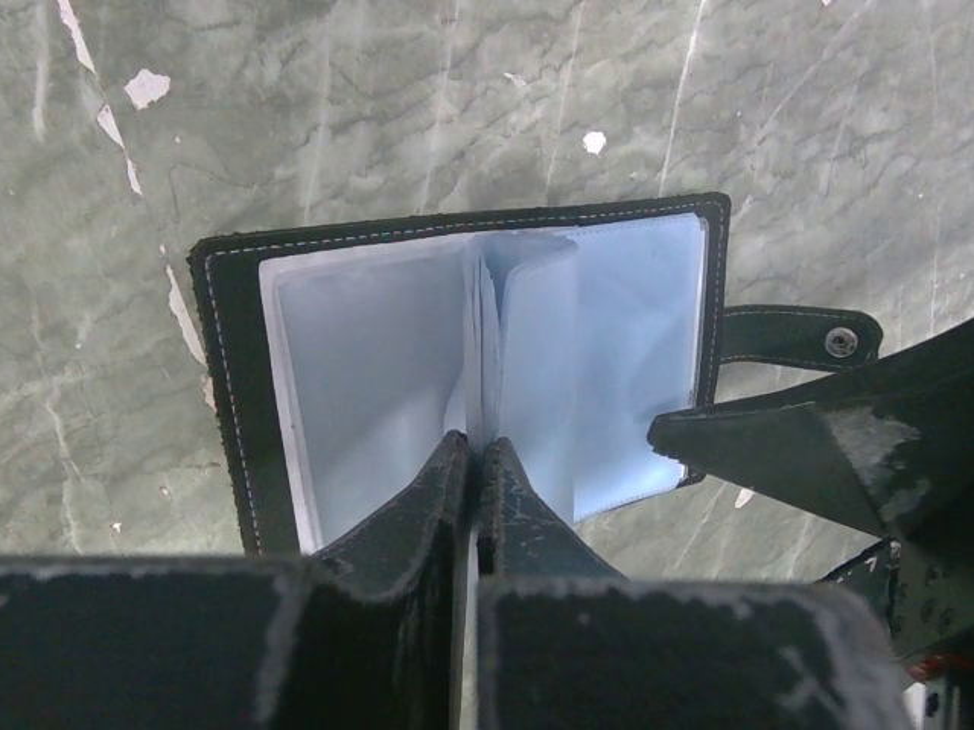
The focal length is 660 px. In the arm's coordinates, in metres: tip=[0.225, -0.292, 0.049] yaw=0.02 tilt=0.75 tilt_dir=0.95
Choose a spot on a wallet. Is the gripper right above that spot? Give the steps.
Wallet: pixel (531, 327)
Spot straight below the gripper: (425, 398)
Gap right in the picture ~ 0.017 m
Gap up in the picture ~ 0.024 m
Picture right, in the arm's axes = (cos(yaw), sin(yaw)) = (cos(0.02), sin(0.02)) = (1.000, 0.020)
Picture up, in the arm's axes = (-sin(yaw), cos(yaw)) = (-0.020, 1.000)
Move = gap right * picture right + gap up * picture up = 0.017 * (1.000, 0.020) + 0.024 * (-0.020, 1.000) = (0.017, 0.024) m
Target = tip + move = (0.225, -0.292) + (0.017, 0.024) = (0.242, -0.268) m
Distance to move = sqrt(0.017**2 + 0.024**2) = 0.029 m
Lined up (within 0.02 m)? 0.029 >= 0.02, so no
